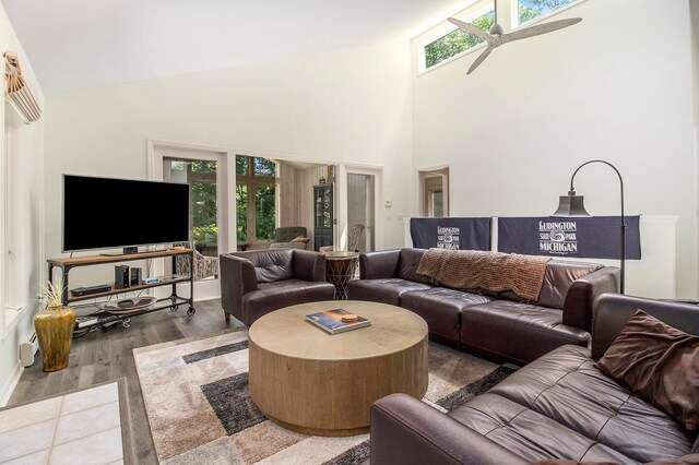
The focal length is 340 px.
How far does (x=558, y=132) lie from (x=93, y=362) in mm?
5872

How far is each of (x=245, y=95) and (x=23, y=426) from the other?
4208mm

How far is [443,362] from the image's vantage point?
8.26 feet

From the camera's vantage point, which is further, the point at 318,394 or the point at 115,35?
the point at 115,35

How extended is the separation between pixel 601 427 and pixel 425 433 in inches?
31.2

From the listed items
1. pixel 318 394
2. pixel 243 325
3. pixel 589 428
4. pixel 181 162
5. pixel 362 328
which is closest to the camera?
pixel 589 428

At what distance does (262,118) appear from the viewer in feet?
16.1

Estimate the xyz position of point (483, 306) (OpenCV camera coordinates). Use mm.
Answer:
(1062, 585, 2676)

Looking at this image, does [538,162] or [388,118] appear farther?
[388,118]

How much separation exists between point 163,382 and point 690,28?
6113 millimetres

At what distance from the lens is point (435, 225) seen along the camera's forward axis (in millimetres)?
5656

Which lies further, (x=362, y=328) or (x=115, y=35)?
(x=115, y=35)

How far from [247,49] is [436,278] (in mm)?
3186

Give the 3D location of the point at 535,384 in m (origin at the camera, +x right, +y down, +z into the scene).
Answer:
(0.80, 0.65, 1.45)

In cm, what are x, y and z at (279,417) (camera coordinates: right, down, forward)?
(-36, 95, 173)

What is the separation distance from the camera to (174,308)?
4.00m

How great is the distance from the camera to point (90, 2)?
207 centimetres

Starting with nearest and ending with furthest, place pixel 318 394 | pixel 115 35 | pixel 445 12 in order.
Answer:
pixel 318 394 < pixel 115 35 < pixel 445 12

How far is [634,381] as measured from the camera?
1.41 metres

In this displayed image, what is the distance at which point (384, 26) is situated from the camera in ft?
15.6

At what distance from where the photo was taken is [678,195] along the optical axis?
378cm

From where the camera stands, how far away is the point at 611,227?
382cm

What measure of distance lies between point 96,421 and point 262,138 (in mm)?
3949
